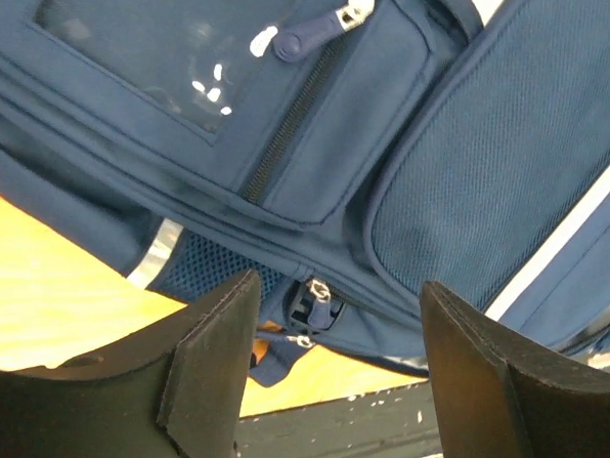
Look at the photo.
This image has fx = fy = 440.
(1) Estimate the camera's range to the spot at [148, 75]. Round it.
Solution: ~18 cm
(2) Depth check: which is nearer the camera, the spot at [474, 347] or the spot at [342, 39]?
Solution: the spot at [474, 347]
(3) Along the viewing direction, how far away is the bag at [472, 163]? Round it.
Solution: ~20 cm
